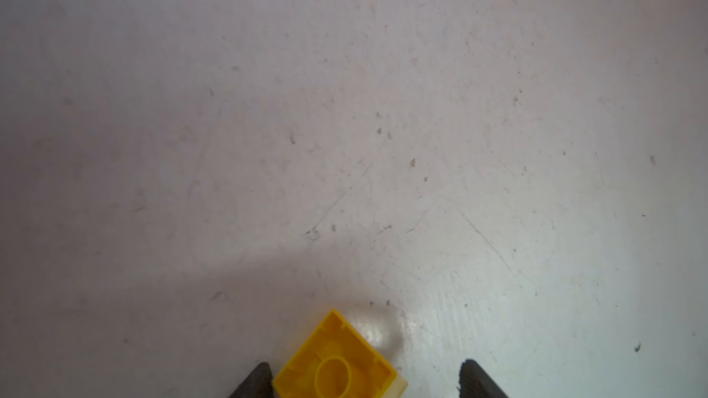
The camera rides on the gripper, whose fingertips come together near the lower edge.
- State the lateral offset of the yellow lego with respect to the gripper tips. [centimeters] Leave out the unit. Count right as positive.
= -0.7
